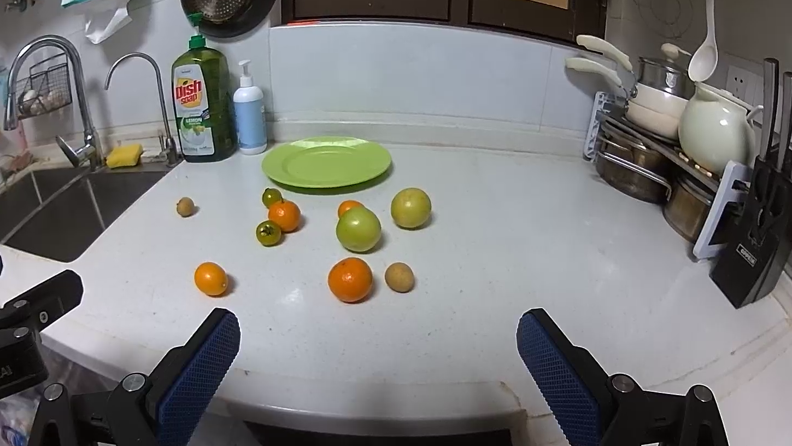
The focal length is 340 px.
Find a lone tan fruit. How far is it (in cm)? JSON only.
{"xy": [186, 207], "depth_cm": 42.5}
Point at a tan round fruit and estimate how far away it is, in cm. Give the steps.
Pixel: (399, 277)
Opposite edges: (388, 266), (411, 289)
Apparent size = sqrt((411 - 388)^2 + (289 - 266)^2) = 33 px
Physical size ≈ 3.2 cm
Distance = focal length * physical size / apparent size = 340 * 3.2 / 33 = 33.0 cm
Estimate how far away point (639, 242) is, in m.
0.404
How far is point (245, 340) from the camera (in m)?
0.264
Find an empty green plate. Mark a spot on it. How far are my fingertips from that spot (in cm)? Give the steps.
Where the fingertips would meet: pixel (381, 302), depth ≈ 12.9 cm
Empty green plate: pixel (326, 162), depth ≈ 59.5 cm
Forward = object depth - fingertip depth = 59.5 - 12.9 = 46.6 cm
Right of the fingertips ≈ -9.3 cm
Down from the fingertips ≈ -12.1 cm
Straight-line distance = sqrt(forward^2 + right^2 + down^2) = sqrt(46.6^2 + (-9.3)^2 + (-12.1)^2) = 49.0 cm
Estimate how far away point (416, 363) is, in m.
0.254
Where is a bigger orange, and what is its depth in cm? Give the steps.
Pixel: (351, 279)
Opposite edges: (330, 291), (371, 270)
Apparent size = sqrt((371 - 330)^2 + (291 - 270)^2) = 46 px
Physical size ≈ 4.3 cm
Distance = focal length * physical size / apparent size = 340 * 4.3 / 46 = 31.8 cm
